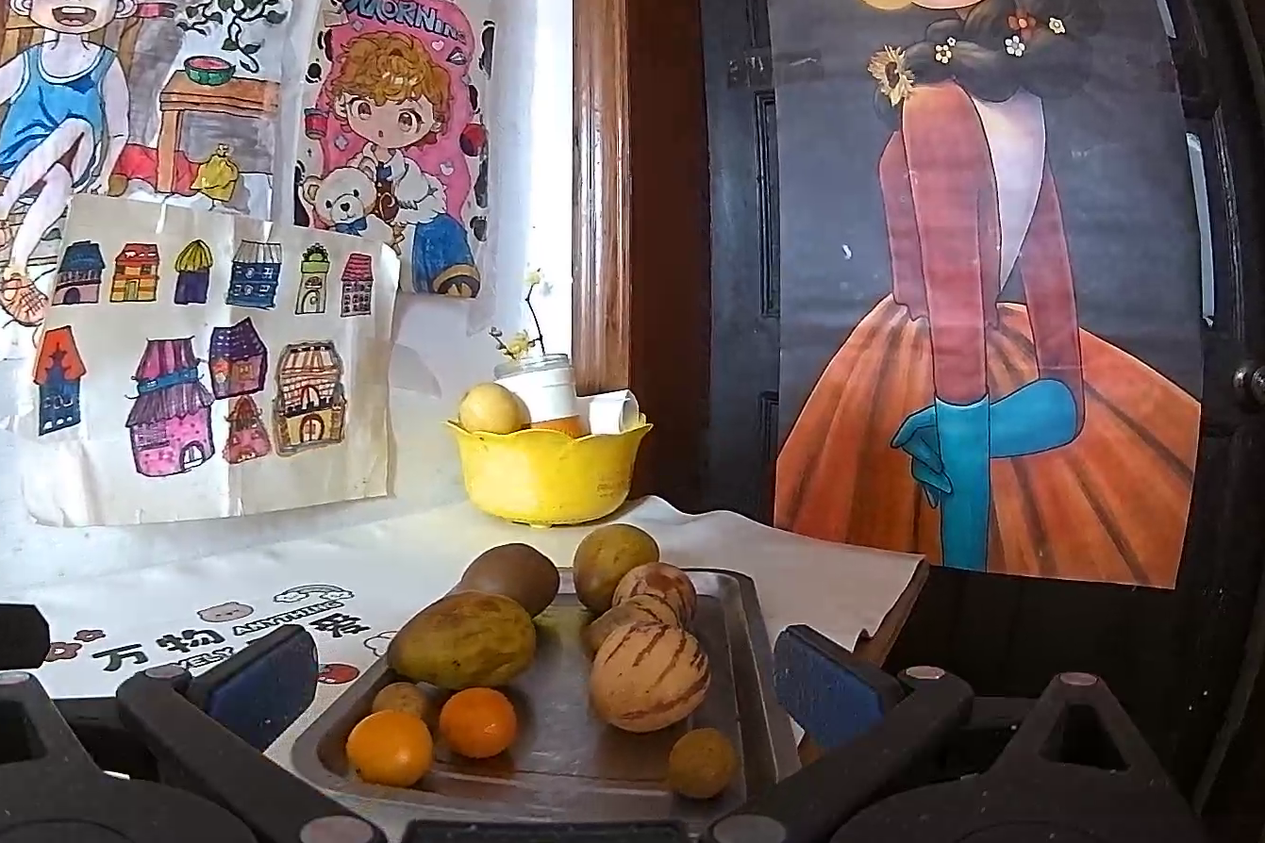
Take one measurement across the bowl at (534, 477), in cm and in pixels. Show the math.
True size ≈ 16.5 cm
Opposite edges: (463, 474), (632, 470)
Size in the image = sqrt((632 - 463)^2 + (474 - 470)^2) = 169 px
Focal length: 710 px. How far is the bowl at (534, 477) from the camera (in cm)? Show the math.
Distance = focal length * true size / size in the image = 710 * 16.5 / 169 = 69.3 cm
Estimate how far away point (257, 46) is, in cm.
52.4
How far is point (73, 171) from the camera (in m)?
0.419
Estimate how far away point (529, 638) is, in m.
0.347
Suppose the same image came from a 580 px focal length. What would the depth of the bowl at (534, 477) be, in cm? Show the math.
Distance = focal length * true size / size in the image = 580 * 16.5 / 169 = 56.6 cm
